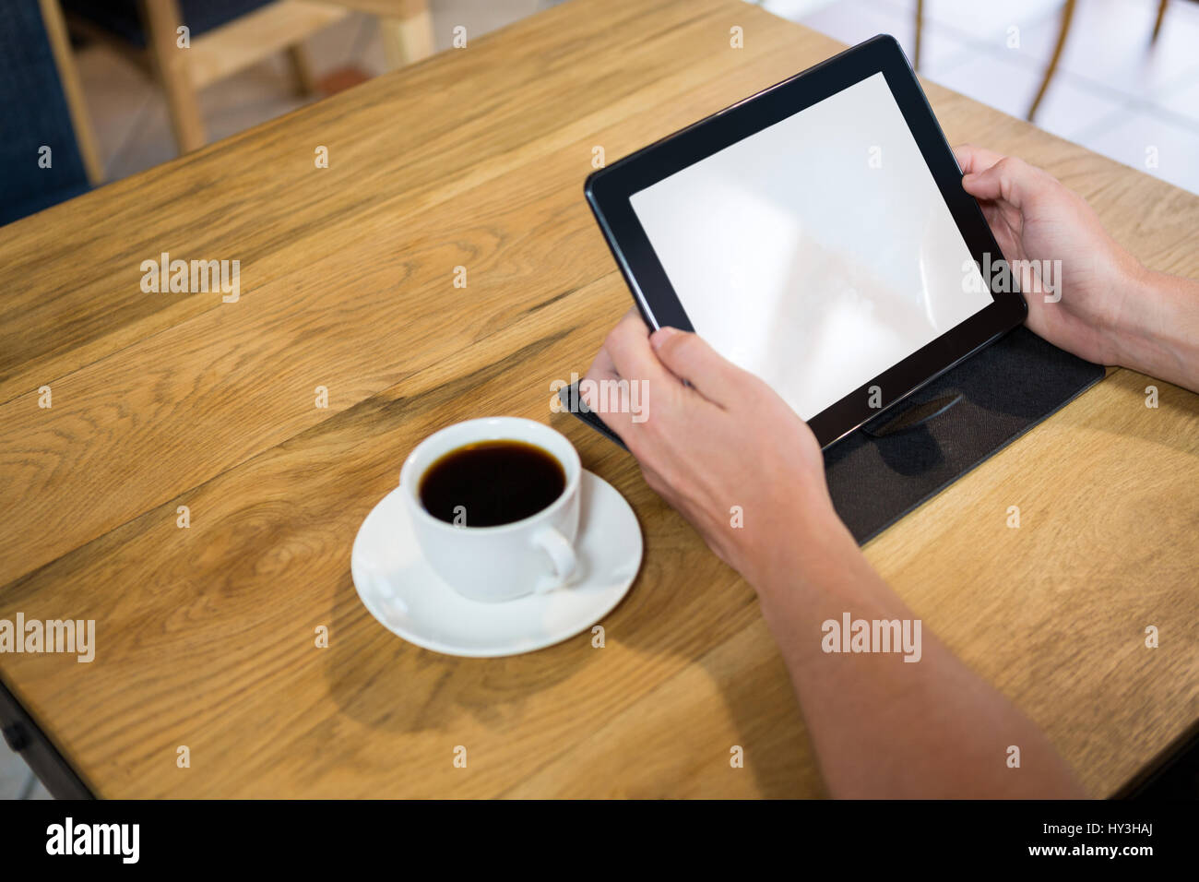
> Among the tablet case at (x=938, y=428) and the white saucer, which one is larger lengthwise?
The bigger one is the tablet case.
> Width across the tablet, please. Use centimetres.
About 25.7 centimeters across.
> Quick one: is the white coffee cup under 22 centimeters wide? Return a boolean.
true
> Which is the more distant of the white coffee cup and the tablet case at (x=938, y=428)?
Probably the tablet case.
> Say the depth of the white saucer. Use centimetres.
I'd estimate 82.6 centimeters.
